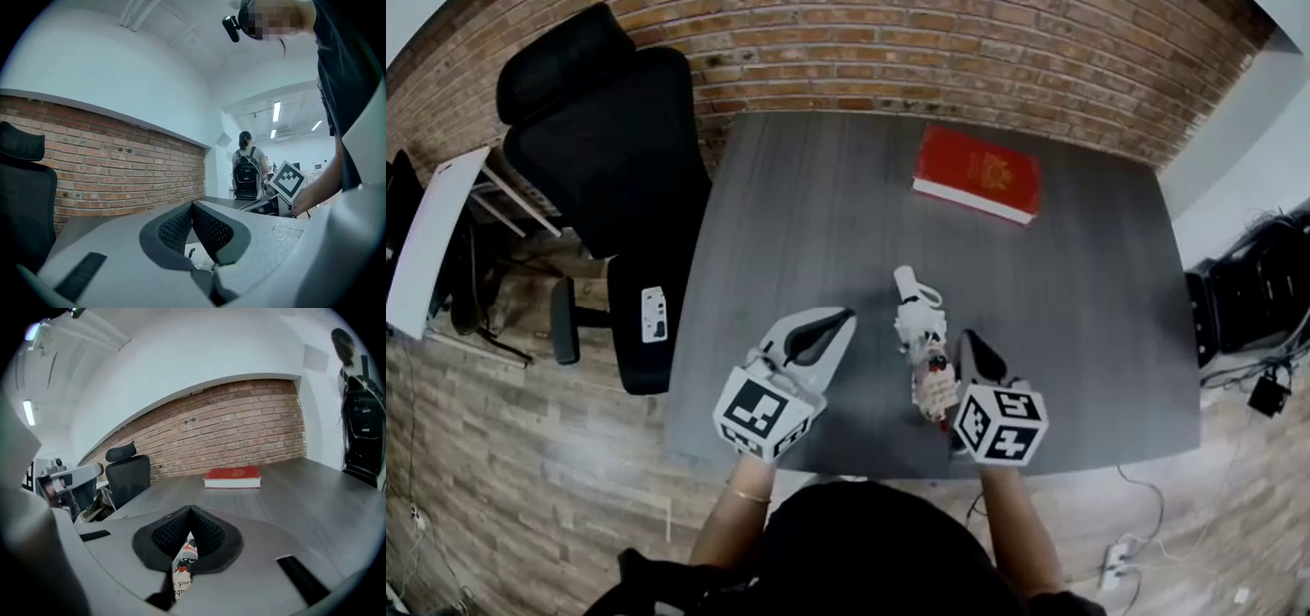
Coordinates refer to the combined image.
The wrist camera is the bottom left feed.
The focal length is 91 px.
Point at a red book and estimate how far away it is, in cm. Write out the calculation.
Pixel: (235, 477)
Edges: (203, 476), (261, 476)
Size in pixels = 261 - 203 = 58 px
Real size ≈ 28.8 cm
Depth = focal length × real size / size in pixels = 91 × 28.8 / 58 = 45.2 cm
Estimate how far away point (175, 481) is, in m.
0.687
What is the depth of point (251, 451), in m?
0.710
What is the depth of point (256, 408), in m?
0.621
